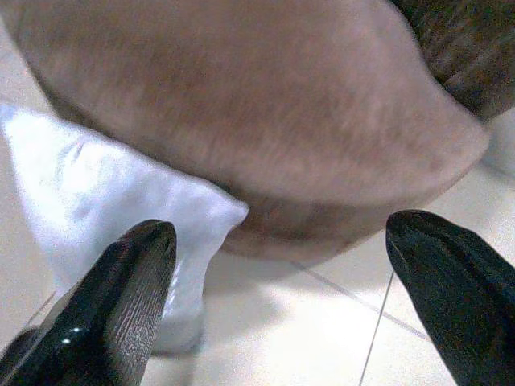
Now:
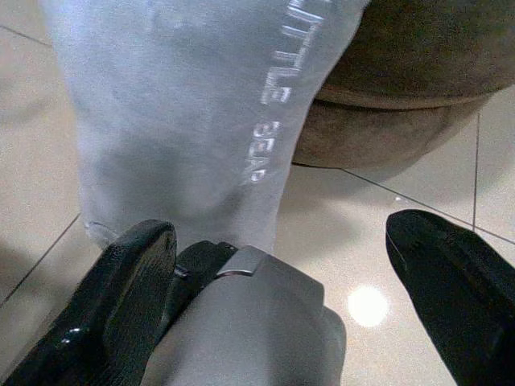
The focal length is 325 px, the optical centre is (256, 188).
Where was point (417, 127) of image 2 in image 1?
[321, 247]
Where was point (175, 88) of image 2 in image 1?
hidden
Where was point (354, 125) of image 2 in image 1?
[269, 245]
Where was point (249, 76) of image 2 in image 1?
hidden
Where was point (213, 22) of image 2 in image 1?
hidden
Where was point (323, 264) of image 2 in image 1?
[246, 341]
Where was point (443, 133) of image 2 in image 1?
[351, 246]
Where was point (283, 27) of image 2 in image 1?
hidden
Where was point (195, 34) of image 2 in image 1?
hidden
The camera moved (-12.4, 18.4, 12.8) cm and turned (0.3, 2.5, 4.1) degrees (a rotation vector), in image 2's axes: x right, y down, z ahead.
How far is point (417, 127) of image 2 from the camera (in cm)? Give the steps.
In image 1: (321, 247)
Lens distortion: small
Corrected for the turn = (321, 247) rotated by (-0.3, -2.5, -4.1) degrees = (311, 244)
Parallax in y = 244 − 127 = 117 px
Pixels from centre = 244 − 188 = 56 px
Depth = (focal length × move down − pixels from centre × move ahead) ÷ parallax = (325 × 18.4 − 56 × 12.8) ÷ 117 = (5980 − 716.8) ÷ 117 = 5263.2 ÷ 117 = 45.0 cm
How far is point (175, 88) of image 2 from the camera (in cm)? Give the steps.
In image 1: hidden, so can't triangulate
Depth by eye ≈ 21.2 cm
